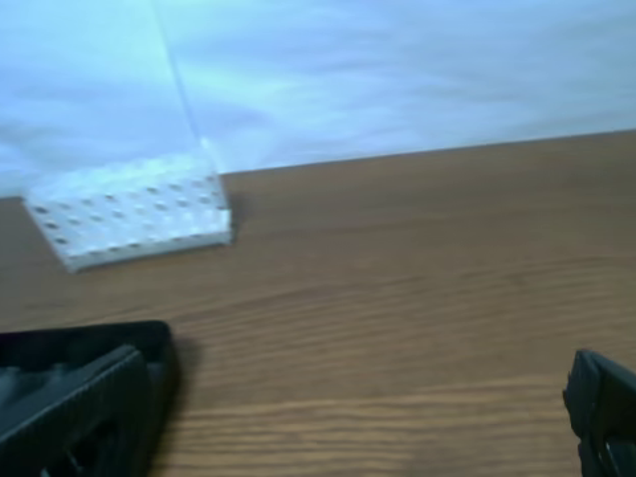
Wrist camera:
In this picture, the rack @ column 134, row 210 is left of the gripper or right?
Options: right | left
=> left
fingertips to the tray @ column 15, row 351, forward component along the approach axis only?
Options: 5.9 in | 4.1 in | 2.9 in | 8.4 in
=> 5.9 in
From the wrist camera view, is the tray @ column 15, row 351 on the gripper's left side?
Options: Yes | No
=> Yes
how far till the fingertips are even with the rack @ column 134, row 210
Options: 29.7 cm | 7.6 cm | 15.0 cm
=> 29.7 cm
